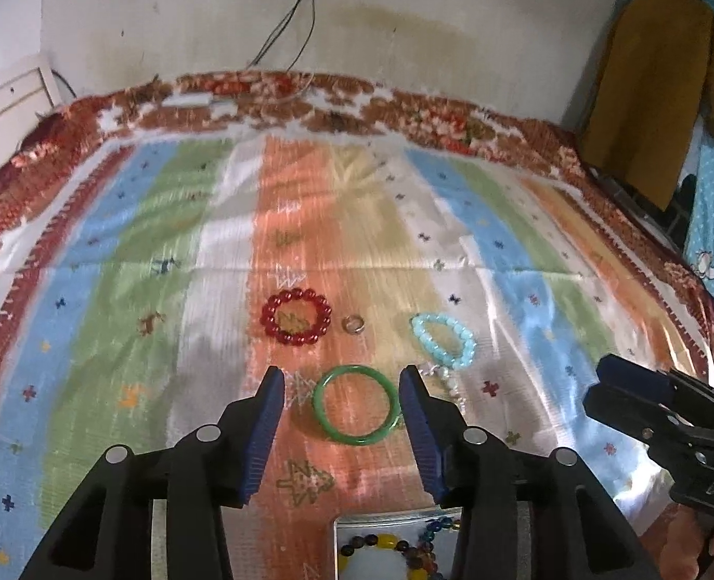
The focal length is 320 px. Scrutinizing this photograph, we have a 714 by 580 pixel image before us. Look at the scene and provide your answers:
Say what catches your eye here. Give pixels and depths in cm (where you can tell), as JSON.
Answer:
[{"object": "smooth green jade-like bangle", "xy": [355, 412]}, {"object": "small silver ring", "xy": [354, 324]}, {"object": "dark red round-bead bracelet", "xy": [297, 317]}, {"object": "striped woven blanket", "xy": [91, 318], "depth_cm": 24.9}, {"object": "stained white wall", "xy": [180, 16]}, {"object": "light-blue translucent bead bracelet", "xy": [445, 342]}]

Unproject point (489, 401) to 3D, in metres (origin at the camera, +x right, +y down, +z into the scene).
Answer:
(0.132, 0.110, 0.285)

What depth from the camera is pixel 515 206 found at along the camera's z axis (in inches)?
24.60

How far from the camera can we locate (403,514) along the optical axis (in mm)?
192

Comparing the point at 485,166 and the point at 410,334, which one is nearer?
the point at 410,334

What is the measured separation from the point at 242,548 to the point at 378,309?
26.3cm

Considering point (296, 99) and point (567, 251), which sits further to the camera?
point (296, 99)

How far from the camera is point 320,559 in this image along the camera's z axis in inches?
6.35

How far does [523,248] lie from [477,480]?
52.5cm

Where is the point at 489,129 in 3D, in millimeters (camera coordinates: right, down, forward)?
(451, -539, 916)

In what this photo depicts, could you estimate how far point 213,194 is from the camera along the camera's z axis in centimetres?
43.6

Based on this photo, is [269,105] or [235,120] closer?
[235,120]

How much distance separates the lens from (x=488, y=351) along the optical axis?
1.082 ft

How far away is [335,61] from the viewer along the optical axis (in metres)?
0.836

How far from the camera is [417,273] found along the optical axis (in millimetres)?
391

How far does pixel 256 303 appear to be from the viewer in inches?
12.41

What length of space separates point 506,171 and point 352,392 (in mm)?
784

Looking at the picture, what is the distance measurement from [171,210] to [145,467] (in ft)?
1.397
